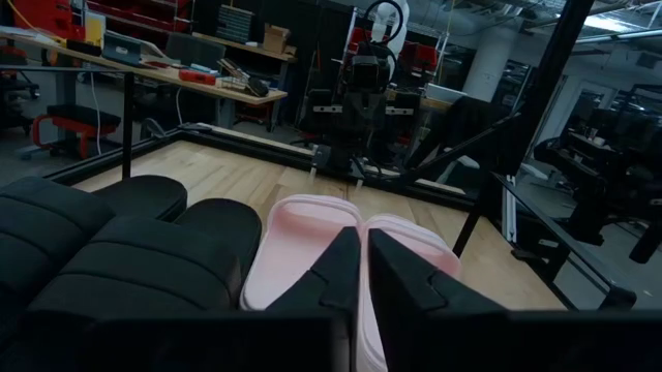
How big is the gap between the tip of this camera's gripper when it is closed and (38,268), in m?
0.19

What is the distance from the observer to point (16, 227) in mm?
194

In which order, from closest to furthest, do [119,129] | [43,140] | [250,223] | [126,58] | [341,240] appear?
1. [341,240]
2. [250,223]
3. [126,58]
4. [43,140]
5. [119,129]

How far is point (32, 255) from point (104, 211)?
0.05m

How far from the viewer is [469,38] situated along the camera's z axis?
466.6 cm

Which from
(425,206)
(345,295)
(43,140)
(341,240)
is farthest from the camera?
(43,140)

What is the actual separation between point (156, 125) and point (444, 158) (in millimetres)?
627

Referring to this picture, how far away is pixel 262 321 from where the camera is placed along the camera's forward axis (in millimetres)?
35

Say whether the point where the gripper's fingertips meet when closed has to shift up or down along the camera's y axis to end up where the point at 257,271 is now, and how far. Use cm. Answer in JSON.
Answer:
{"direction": "down", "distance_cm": 4.3}

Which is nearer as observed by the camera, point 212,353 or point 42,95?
point 212,353

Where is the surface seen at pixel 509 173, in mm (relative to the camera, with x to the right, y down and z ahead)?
(397, -36, 750)

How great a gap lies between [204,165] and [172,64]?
2198mm

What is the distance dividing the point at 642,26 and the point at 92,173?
6.07 metres

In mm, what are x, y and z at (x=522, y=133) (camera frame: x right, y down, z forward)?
(407, -119, 714)

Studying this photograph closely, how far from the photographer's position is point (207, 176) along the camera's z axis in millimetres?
609

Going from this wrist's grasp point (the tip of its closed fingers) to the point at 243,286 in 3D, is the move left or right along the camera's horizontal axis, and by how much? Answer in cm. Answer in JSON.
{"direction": "left", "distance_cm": 7.5}

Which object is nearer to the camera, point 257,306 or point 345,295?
point 345,295

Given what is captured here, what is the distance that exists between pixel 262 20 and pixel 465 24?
2.89 m

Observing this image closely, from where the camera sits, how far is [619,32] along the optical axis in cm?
432.1

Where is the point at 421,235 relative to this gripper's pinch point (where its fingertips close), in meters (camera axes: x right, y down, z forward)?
(0.076, 0.026, 0.217)

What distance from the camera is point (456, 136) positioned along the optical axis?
2201 millimetres

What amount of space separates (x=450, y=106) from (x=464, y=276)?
198.4 centimetres

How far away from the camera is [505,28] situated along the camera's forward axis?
4.52 metres

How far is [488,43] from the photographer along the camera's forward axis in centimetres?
461.2

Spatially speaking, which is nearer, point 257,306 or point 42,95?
point 257,306

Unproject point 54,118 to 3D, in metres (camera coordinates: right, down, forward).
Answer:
(-2.051, -0.521, 2.434)

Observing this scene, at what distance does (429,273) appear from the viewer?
0.07 metres
